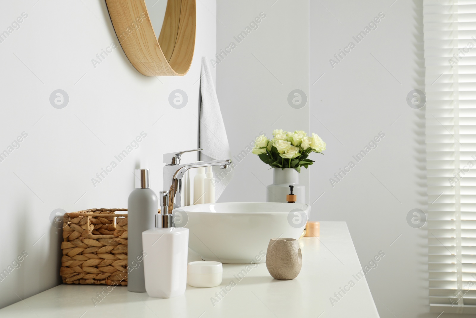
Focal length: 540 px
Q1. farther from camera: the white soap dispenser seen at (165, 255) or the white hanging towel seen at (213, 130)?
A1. The white hanging towel

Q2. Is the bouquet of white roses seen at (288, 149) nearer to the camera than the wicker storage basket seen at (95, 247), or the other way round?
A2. The wicker storage basket

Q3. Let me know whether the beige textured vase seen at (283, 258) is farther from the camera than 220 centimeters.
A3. No

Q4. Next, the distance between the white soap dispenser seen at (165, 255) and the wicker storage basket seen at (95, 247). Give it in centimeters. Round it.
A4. About 15 centimeters

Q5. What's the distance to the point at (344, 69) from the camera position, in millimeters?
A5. About 2644 millimeters

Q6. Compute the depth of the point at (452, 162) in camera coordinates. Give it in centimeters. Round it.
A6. About 255 centimeters

